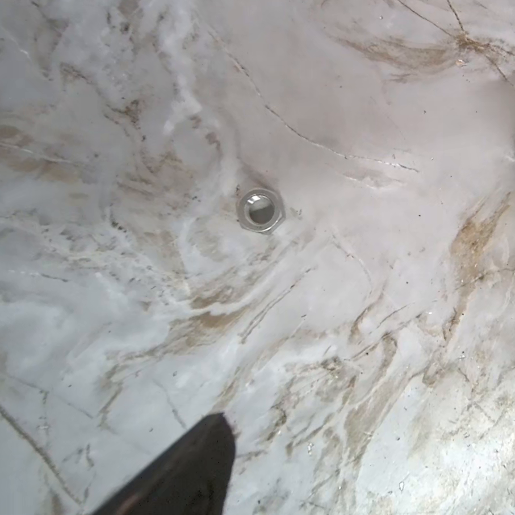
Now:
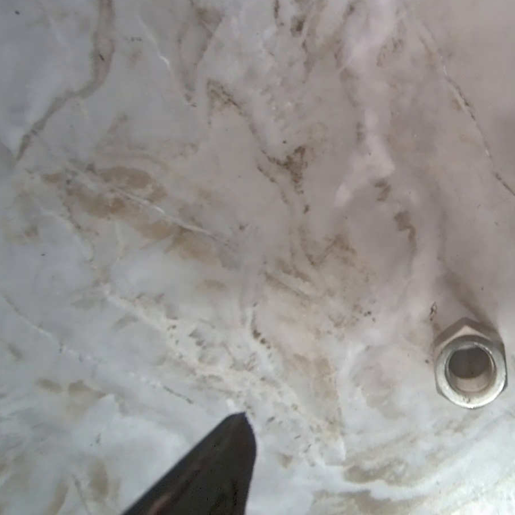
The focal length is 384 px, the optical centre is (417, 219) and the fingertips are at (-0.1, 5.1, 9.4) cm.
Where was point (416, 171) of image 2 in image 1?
[216, 108]
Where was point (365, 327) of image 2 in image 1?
[194, 206]
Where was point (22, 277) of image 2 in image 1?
out of view
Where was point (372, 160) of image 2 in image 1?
[186, 104]
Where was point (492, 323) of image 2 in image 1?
[275, 190]
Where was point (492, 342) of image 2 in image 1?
[273, 197]
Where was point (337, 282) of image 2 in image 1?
[171, 181]
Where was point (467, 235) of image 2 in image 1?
[253, 142]
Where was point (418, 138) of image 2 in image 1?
[215, 89]
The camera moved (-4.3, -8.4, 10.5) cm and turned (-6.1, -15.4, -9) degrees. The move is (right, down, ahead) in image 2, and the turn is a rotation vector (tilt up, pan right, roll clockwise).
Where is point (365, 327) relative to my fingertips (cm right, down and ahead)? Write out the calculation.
Match in image 1: (194, 206)
Lens distortion: small
With the camera's turn undone = (194, 206) rotated by (6.1, 15.4, 9) degrees = (321, 144)
Parallax in y = 144 - 327 = -183 px
Pixels from centre = 144 - 219 = -75 px
Depth = (focal length * move down - pixels from centre * move ahead) / parallax = (384 * (-8.4) - (-75) * 10.5) / (-183) = (-3225.6 - (-787.5)) / (-183) = -2438.1 / (-183) = 13.3 cm
Right of the camera ~ -1.8 cm
Down from the camera ~ 3.5 cm
Offset = (right, down, depth) - fingertips = (-1.8, 3.5, 13.3) - (-0.1, 5.1, 9.4) = (-1.7, -1.6, 3.9) cm
Between the fingers? no
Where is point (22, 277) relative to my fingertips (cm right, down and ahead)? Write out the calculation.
Match in image 1: out of view, so can't triangulate
Depth by eye ~ 14.9 cm
Right of the camera ~ -15.4 cm
Down from the camera ~ 2.1 cm
Offset = (right, down, depth) - fingertips = (-15.4, 2.1, 14.9) - (-0.1, 5.1, 9.4) = (-15.3, -3.0, 5.5) cm
Between the fingers? no
